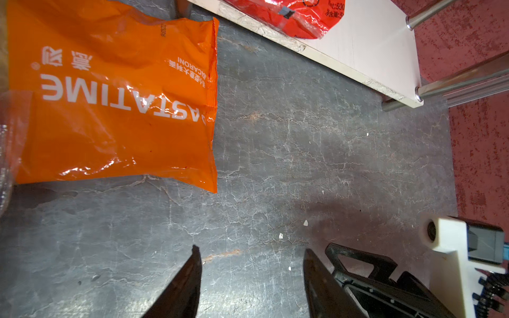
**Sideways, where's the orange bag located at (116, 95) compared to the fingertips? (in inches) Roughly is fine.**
Left: 4 inches.

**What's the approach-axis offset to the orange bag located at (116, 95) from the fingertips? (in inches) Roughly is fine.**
3 inches.

